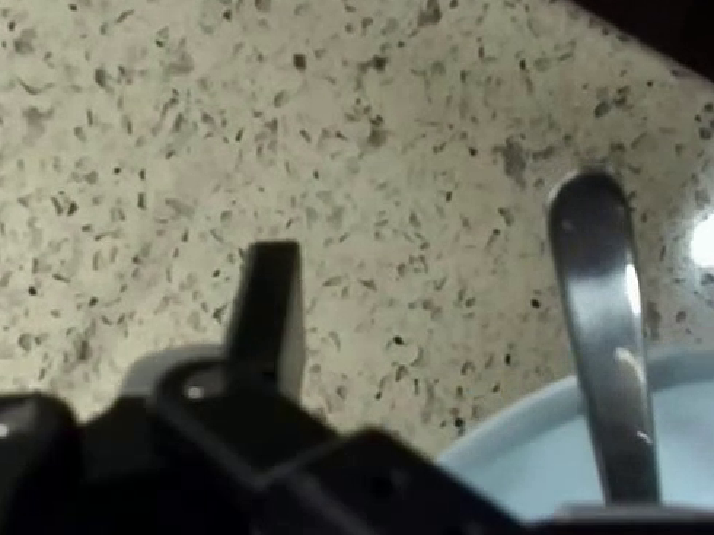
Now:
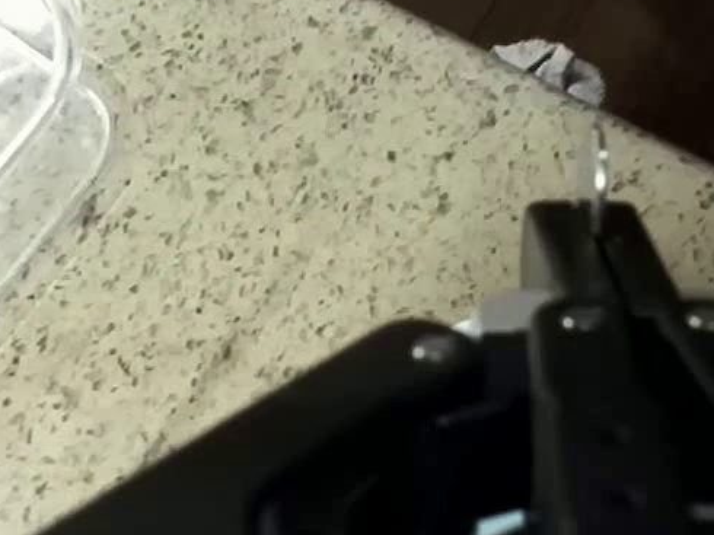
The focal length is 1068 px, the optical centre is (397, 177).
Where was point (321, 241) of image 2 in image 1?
[208, 185]
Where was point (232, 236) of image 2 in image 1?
[72, 180]
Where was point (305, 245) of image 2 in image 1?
[185, 192]
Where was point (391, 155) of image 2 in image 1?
[298, 60]
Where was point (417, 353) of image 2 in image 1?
on the gripper
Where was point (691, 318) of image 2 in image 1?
on the gripper
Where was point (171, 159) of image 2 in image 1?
out of view
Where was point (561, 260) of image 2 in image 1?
on the gripper
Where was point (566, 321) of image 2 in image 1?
on the gripper
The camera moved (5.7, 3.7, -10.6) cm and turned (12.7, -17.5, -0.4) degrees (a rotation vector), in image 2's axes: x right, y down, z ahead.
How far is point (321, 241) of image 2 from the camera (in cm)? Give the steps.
Same point in image 1: (208, 185)
Lens distortion: small
Corrected for the turn = (208, 185) rotated by (-12.7, 17.5, 0.4) degrees = (537, 427)
Parallax in x = 537 − 321 = 216 px
Pixels from centre = 537 − 397 = 140 px
Depth = (focal length × move right − pixels from centre × move ahead) / parallax = (1068 × 5.7 − 140 × (-10.6)) / 216 = (6087.6 − (-1484)) / 216 = 7571.6 / 216 = 35.1 cm
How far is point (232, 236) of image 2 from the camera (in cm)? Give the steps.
Same point in image 1: (72, 180)
Lens distortion: small
Corrected for the turn = (72, 180) rotated by (-12.7, 17.5, 0.4) degrees = (404, 416)
Parallax in y = 416 − 236 = 180 px
Pixels from centre = 416 − 177 = 239 px
Depth = (focal length × move down − pixels from centre × move ahead) / parallax = (1068 × 3.7 − 239 × (-10.6)) / 180 = (3951.6 − (-2533.4)) / 180 = 6485 / 180 = 36.0 cm
